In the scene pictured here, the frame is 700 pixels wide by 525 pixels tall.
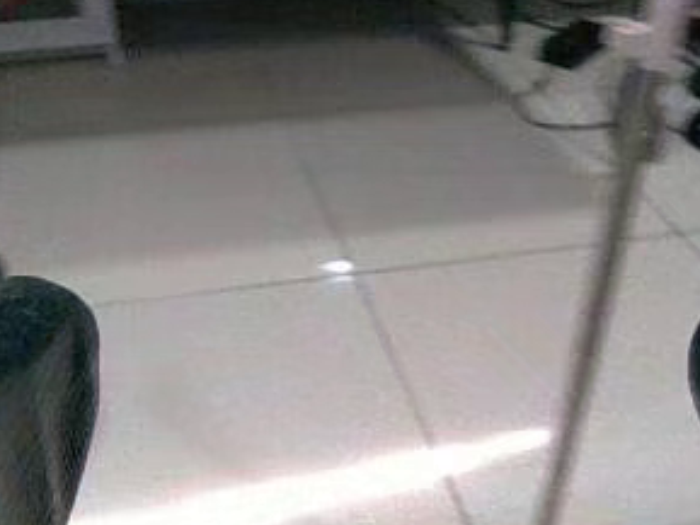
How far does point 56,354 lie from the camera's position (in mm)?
87

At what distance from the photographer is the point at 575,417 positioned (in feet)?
2.212

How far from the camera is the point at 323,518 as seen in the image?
40.53 inches

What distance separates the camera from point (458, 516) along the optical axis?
1.037 meters

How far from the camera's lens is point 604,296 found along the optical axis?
0.641 m

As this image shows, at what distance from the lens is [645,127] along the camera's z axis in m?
0.586
